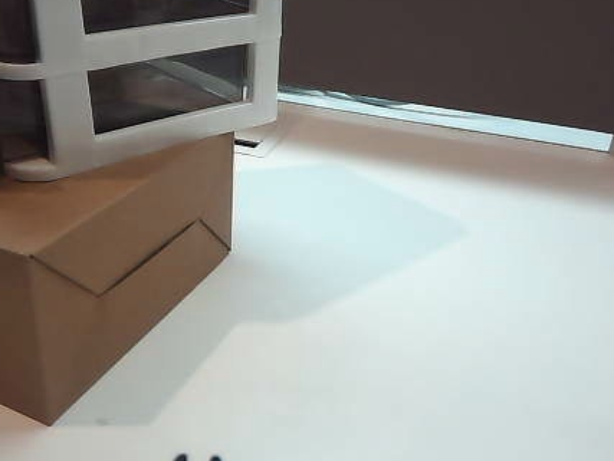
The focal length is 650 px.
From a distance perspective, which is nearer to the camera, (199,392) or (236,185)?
(199,392)

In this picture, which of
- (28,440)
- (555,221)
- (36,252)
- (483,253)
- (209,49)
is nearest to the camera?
(36,252)

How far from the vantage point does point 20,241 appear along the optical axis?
0.851 feet

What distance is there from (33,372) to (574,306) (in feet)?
1.026

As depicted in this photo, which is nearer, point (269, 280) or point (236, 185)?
point (269, 280)

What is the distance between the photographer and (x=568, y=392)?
34.6cm

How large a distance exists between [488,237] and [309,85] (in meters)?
0.280

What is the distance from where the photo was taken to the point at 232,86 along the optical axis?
37.3 centimetres

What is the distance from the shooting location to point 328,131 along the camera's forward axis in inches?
25.31

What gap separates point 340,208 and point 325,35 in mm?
227

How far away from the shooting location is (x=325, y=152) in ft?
1.952

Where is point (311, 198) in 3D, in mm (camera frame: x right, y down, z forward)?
(3, -25, 514)

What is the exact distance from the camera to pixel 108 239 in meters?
0.298

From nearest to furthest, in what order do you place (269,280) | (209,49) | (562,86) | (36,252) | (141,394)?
1. (36,252)
2. (141,394)
3. (209,49)
4. (269,280)
5. (562,86)

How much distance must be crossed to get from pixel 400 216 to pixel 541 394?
0.619 feet

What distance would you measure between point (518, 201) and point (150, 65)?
0.328 m

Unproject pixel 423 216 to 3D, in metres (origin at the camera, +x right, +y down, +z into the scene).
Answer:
(0.088, -0.011, 0.502)

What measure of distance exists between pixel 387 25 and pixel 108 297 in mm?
424

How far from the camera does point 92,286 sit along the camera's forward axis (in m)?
0.295

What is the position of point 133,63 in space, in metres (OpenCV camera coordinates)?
(-0.087, -0.084, 0.322)

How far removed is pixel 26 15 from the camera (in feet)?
0.899

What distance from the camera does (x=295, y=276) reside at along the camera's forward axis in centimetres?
41.7
